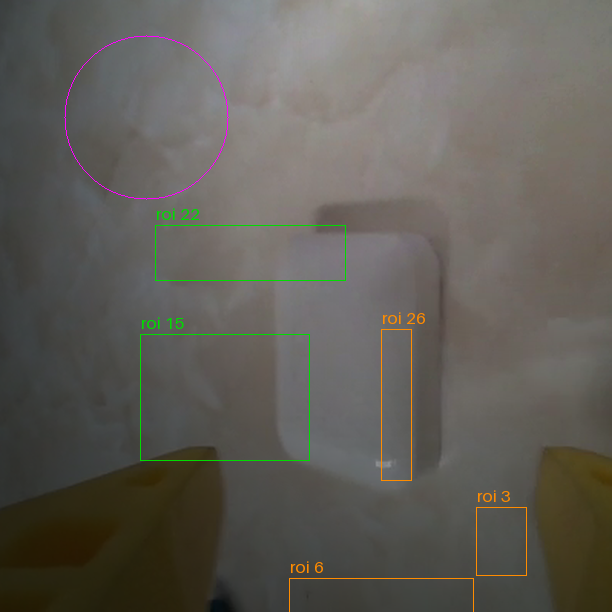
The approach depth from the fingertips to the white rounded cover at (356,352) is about 0.034 m.
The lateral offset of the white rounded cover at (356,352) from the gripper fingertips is 0.004 m left.
